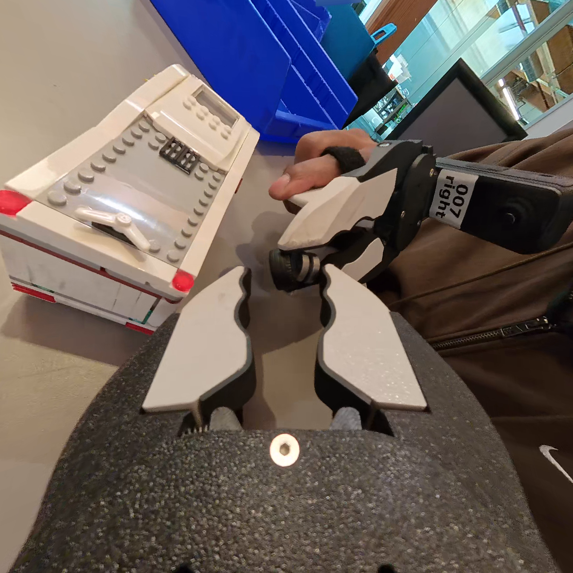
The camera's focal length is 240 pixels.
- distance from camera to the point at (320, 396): 7.7 cm
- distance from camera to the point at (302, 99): 44.0 cm
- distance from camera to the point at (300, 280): 13.2 cm
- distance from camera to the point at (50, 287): 10.8 cm
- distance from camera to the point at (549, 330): 20.8 cm
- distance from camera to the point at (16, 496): 9.5 cm
